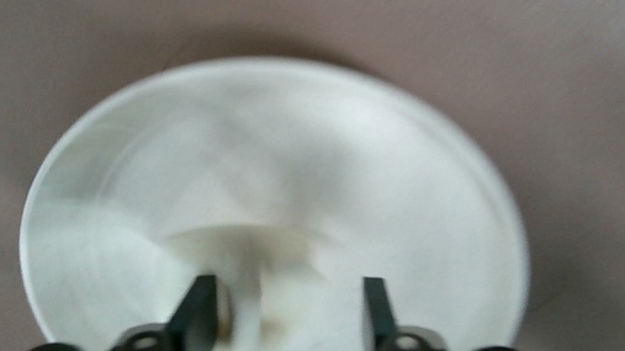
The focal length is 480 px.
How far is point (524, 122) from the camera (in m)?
0.179
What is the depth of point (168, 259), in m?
0.200
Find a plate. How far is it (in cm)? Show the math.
Pixel: (413, 173)
Endpoints: (19, 244), (526, 244)
Span in pixels = 526 - 19 = 507 px
Physical span ≈ 19.4 cm
Distance = focal length × physical span / span in pixels = 480 × 19.4 / 507 = 18.4 cm
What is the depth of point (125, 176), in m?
0.184
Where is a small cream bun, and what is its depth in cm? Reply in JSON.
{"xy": [252, 293], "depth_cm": 18.5}
